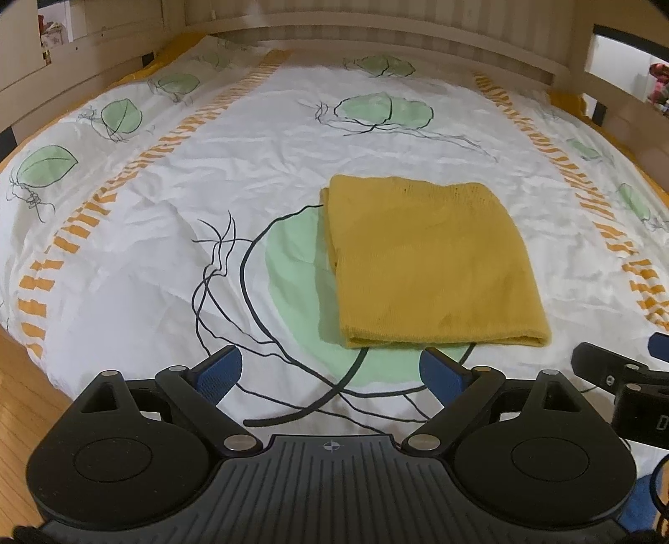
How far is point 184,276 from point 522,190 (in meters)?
0.498

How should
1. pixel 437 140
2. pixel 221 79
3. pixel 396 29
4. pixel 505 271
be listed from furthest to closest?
pixel 396 29 > pixel 221 79 > pixel 437 140 > pixel 505 271

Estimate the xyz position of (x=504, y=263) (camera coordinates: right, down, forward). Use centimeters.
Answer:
(16.9, -1.6, 27.0)

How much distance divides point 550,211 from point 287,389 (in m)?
0.450

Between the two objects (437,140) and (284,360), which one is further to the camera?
(437,140)

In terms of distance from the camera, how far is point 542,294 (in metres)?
0.277

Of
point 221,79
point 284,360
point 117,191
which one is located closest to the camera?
point 284,360

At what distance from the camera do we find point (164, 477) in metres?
0.045

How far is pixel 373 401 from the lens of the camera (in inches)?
8.16

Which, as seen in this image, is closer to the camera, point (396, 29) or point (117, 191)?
point (117, 191)

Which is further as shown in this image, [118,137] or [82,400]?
[118,137]

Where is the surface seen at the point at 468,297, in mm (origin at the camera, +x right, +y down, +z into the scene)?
(117, 16, 245)

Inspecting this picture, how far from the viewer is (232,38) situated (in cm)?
108.1

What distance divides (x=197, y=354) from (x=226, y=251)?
0.439 feet

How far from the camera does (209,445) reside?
60mm

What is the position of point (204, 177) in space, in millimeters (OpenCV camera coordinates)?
(-187, -150, 416)

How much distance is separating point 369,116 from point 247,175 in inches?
14.03

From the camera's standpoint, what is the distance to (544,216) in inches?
14.76

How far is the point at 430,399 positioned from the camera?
20.7 centimetres

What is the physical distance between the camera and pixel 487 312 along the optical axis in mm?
237

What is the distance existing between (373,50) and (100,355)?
56.39 inches

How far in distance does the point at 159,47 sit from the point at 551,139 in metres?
1.524

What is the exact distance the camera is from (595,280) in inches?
11.26
